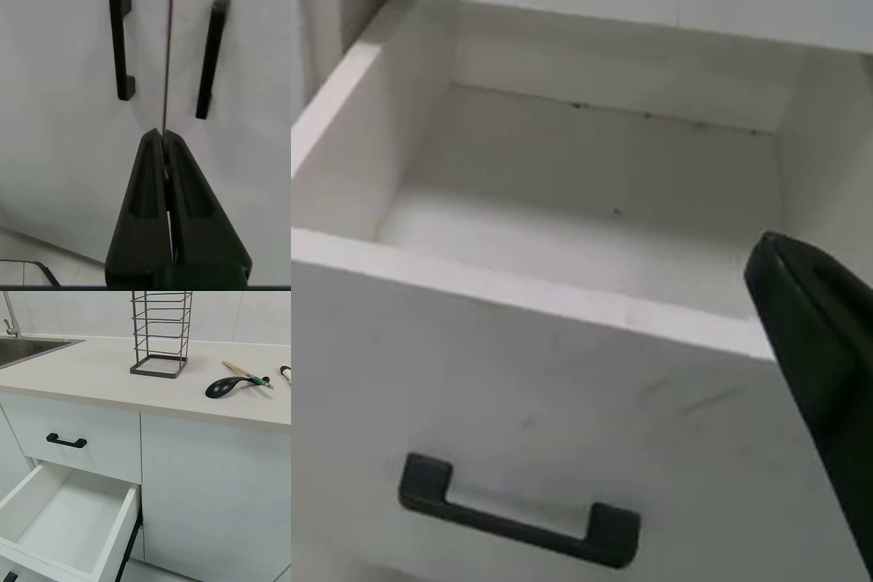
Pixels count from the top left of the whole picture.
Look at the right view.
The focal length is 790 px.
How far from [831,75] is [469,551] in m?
0.40

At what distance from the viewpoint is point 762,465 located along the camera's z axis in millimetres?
304

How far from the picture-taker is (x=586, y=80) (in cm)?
66.1

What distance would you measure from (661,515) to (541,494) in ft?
0.16

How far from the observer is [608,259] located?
54.8cm

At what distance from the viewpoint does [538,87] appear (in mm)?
668

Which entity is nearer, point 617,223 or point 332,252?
point 332,252

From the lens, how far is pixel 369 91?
449 mm

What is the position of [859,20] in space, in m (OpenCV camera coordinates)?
(0.132, -0.133, 0.428)

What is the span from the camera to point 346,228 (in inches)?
17.94

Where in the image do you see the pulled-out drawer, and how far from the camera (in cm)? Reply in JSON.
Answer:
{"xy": [548, 413], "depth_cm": 30.0}

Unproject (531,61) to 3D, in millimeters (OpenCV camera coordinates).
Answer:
(-43, -189, 655)

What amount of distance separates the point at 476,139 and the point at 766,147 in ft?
0.75

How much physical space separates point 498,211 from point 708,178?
165 millimetres

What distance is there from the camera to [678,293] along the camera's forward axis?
53.8cm

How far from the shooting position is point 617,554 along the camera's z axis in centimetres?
32.3

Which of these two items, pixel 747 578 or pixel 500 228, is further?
pixel 500 228

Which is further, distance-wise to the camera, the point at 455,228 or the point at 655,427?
the point at 455,228
